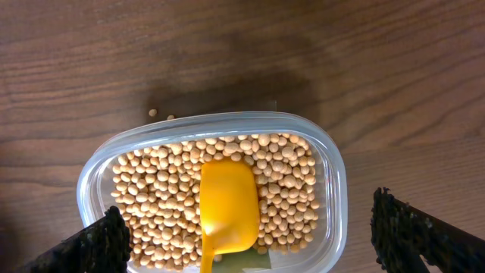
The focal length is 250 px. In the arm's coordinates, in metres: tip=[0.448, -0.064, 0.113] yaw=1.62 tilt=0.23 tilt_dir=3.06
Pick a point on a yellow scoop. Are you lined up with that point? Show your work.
Yellow scoop: at (229, 211)
Where the gripper would land: (237, 169)
Error right in the image: about -0.004 m
Error up in the image: about -0.025 m
Image right, in the arm's axes = (cos(yaw), sin(yaw)) = (cos(1.62), sin(1.62)) = (-0.049, 0.999)
Image up, in the arm's axes = (-sin(yaw), cos(yaw)) = (-0.999, -0.049)
Move = error right * image right + error up * image up = -0.004 * (-0.049, 0.999) + (-0.025) * (-0.999, -0.049) = (0.025, -0.003) m
Goal = tip + move = (0.448, -0.064) + (0.025, -0.003) = (0.473, -0.067) m
Length of the move = sqrt(0.025^2 + (-0.003)^2) = 0.025 m
Lined up (within 0.02 m)? 0.025 >= 0.02, so no
